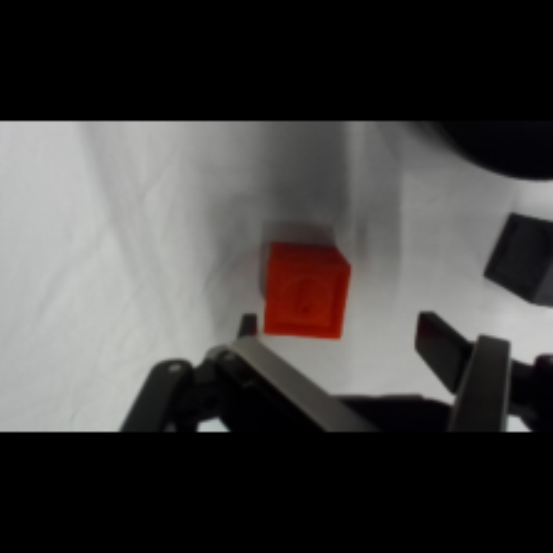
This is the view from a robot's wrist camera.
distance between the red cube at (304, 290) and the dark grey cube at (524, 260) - 16.3cm.
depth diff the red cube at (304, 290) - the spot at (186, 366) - 10.2cm.
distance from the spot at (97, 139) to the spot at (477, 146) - 26.4cm.
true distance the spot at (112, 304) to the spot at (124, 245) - 5.5cm.
